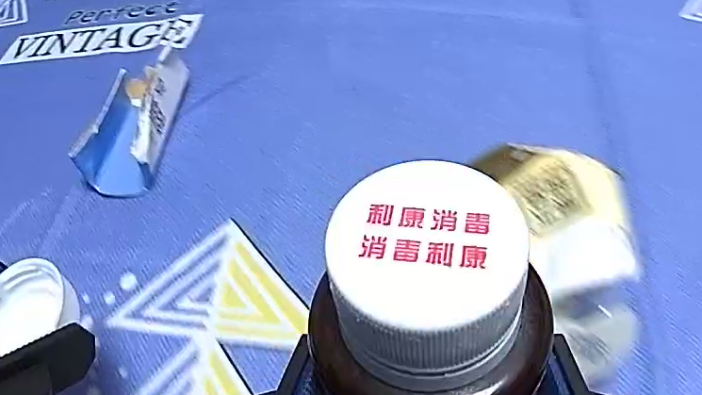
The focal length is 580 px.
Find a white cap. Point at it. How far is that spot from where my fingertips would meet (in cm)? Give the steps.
Where the fingertips would meet: pixel (434, 375), depth ≈ 12.9 cm
White cap: pixel (429, 318), depth ≈ 7.3 cm
Ahead = object depth - fingertip depth = 7.3 - 12.9 = -5.6 cm
Right of the fingertips ≈ -0.1 cm
Down from the fingertips ≈ -2.3 cm
Straight-line distance = √(ahead² + right² + down²) = √((-5.6)² + (-0.1)² + (-2.3)²) = 6.1 cm
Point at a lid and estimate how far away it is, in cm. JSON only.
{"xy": [31, 296], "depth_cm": 14.6}
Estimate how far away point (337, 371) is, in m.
0.094
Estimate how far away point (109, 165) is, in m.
0.256
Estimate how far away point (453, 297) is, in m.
0.075
